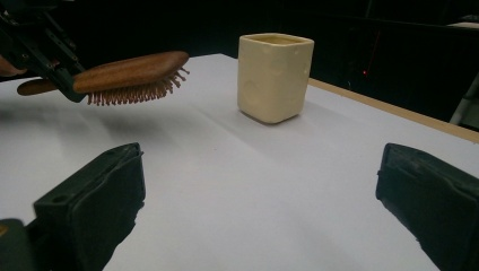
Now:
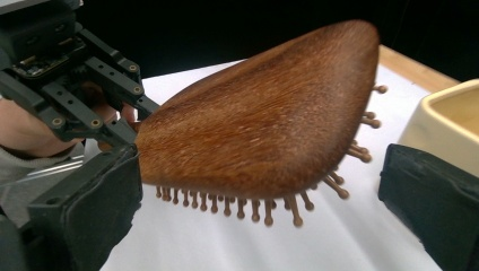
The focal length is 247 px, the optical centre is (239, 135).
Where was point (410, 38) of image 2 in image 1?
hidden
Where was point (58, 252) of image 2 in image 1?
on the gripper
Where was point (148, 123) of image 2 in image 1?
moved
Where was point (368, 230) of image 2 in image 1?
[234, 124]
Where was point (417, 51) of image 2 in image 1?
hidden
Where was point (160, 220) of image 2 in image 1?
[81, 138]
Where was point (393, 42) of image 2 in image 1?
hidden
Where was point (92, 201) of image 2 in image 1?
on the gripper
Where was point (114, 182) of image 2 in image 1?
on the gripper
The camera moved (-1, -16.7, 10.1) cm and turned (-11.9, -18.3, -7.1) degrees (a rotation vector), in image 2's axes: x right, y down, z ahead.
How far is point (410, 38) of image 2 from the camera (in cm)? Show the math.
Same point in image 1: hidden, so can't triangulate
Depth ≈ 126.0 cm
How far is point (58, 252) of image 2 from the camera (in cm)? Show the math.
Same point in image 1: it moves with the camera, so can't triangulate
Depth ≈ 5.5 cm
